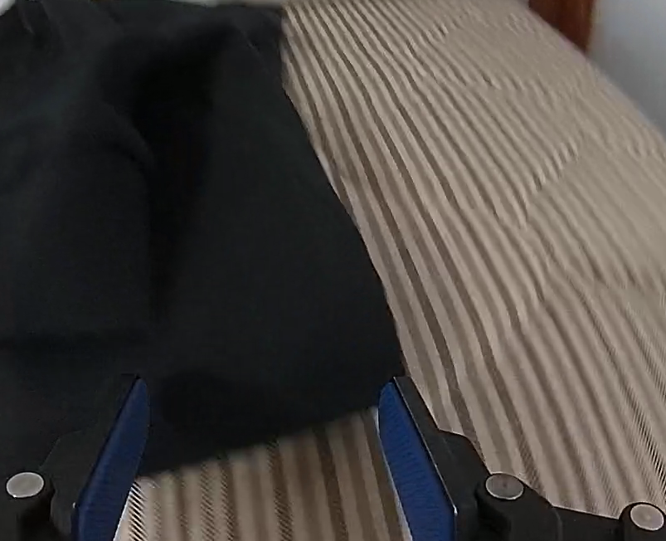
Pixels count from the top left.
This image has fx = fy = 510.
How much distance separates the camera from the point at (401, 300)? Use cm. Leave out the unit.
18.9

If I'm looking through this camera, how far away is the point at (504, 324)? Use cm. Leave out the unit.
17.8

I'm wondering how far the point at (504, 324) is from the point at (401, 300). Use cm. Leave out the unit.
3.9

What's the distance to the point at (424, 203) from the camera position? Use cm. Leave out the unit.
21.9

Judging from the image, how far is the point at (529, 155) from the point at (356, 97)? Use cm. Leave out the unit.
10.0

